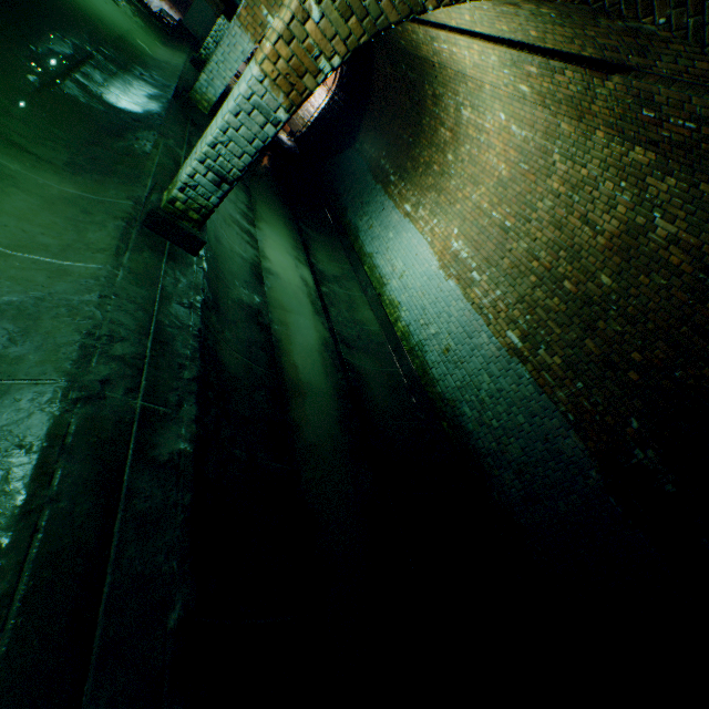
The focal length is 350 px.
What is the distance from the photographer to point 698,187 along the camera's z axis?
357 centimetres

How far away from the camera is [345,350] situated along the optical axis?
6.56 m

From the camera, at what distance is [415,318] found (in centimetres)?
757

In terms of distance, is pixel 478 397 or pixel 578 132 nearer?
pixel 578 132

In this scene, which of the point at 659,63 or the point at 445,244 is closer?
the point at 659,63

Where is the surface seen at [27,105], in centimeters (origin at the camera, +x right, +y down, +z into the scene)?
(-374, -284, 405)

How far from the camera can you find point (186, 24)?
13094 mm

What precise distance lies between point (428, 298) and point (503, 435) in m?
3.31

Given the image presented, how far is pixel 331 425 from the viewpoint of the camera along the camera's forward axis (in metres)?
4.90

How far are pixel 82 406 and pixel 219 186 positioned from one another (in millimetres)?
2598

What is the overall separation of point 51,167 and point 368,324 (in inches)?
220

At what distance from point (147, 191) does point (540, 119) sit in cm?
560

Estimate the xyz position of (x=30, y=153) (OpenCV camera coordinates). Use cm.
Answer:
(-328, -204, 359)

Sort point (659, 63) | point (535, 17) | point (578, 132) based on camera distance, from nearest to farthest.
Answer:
point (659, 63)
point (535, 17)
point (578, 132)

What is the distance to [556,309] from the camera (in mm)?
5520

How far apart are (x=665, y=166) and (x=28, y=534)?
19.7ft

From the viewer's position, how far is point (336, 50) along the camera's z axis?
122 inches

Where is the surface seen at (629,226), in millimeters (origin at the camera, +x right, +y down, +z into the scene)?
(3498, -1626, 4504)

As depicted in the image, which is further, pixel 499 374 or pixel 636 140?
pixel 499 374

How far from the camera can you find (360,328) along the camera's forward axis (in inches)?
301

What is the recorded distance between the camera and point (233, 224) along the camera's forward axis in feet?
20.3

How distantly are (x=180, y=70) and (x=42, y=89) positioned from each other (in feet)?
19.2

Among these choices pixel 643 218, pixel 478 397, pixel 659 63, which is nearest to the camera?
pixel 659 63
